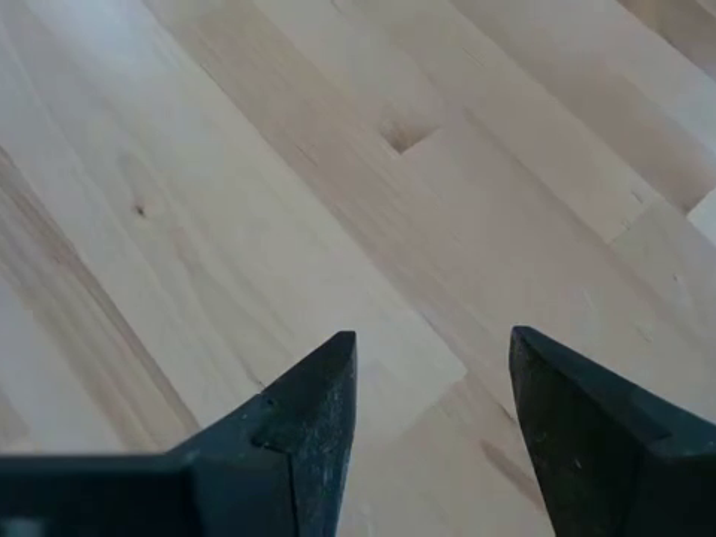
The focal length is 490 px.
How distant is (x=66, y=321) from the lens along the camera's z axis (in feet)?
0.640

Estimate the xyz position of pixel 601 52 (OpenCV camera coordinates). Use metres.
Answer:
(0.143, -0.126, 0.273)

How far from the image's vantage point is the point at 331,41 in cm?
25.9

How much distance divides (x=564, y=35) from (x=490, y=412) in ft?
0.731

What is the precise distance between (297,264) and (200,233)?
0.143ft

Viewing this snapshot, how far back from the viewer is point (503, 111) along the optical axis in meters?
0.250

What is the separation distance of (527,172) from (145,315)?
186 mm

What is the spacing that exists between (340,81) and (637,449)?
229 millimetres

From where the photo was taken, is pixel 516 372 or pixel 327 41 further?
pixel 327 41

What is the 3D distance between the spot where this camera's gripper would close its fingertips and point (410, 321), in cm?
9.6

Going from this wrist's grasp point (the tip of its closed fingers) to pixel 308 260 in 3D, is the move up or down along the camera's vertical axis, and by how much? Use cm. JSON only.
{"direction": "up", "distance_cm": 2.2}

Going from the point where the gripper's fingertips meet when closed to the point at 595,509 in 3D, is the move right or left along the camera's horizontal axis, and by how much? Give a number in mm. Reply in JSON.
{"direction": "right", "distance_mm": 17}

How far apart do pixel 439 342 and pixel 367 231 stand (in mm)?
58

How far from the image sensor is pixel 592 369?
0.080 metres

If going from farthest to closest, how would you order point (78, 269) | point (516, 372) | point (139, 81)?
1. point (139, 81)
2. point (78, 269)
3. point (516, 372)

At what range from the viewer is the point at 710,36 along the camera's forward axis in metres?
0.286

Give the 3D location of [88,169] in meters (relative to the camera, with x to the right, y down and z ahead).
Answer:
(-0.118, -0.044, 0.221)

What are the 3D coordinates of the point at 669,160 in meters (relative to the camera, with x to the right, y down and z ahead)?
(0.166, -0.058, 0.246)

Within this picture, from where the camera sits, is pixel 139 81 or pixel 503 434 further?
pixel 139 81

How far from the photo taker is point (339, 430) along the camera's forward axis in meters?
0.084

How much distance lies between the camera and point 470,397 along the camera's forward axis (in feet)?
0.635

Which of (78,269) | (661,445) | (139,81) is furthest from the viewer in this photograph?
(139,81)

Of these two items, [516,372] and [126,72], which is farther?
[126,72]

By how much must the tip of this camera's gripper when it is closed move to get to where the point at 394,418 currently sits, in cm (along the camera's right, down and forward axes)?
(-0.3, 4.0, 8.1)

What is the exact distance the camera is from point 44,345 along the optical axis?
7.53 inches

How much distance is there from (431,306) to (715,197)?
167mm

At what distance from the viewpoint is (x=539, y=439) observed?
8.8 cm
